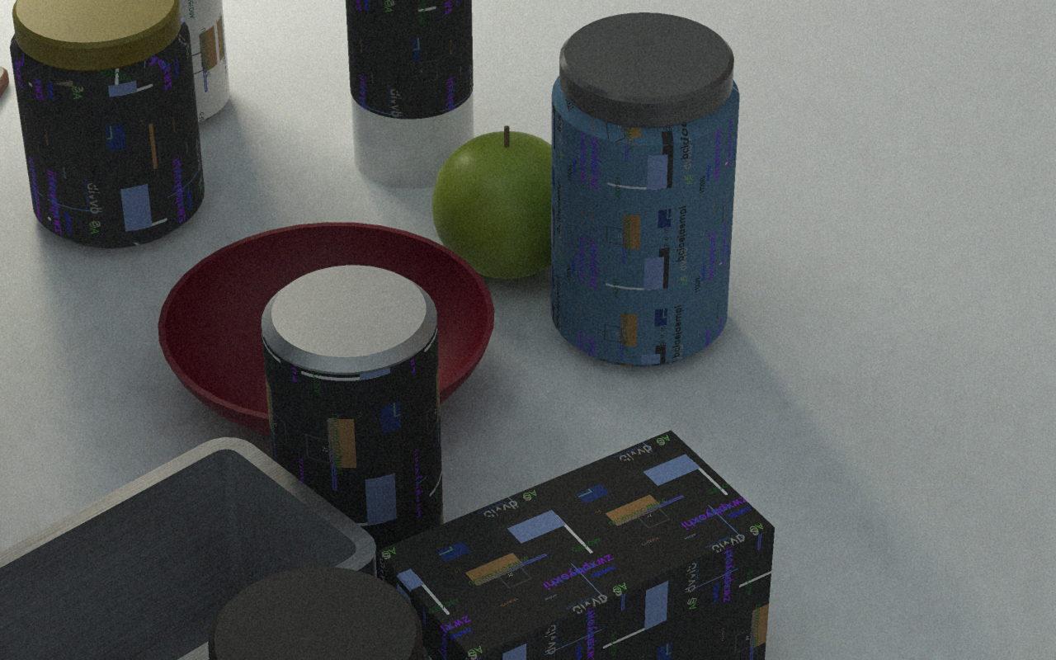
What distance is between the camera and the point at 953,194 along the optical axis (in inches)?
47.96

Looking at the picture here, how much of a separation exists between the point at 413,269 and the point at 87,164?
15.9cm

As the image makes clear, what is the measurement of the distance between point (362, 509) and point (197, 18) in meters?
0.366

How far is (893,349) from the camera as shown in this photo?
44.06 inches

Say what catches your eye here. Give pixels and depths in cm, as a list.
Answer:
- can (358,396): 92.2 cm

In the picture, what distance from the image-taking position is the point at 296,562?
3.085ft

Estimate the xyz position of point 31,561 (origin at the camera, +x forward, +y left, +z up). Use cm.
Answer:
(89.8, 17.8, -8.3)

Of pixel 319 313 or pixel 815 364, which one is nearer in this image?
pixel 319 313

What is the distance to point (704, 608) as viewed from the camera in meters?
0.905

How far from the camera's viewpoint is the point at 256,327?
1.121m

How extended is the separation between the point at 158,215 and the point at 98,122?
6.1 centimetres

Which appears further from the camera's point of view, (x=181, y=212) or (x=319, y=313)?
(x=181, y=212)

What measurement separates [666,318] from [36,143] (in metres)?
0.305

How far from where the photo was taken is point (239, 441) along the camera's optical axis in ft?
3.097

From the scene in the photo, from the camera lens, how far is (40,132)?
1.148m

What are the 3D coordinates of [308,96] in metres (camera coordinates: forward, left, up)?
(1.291, 0.113, 0.120)

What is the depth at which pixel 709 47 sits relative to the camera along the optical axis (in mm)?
1056

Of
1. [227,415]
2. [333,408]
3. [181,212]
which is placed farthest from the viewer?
[181,212]
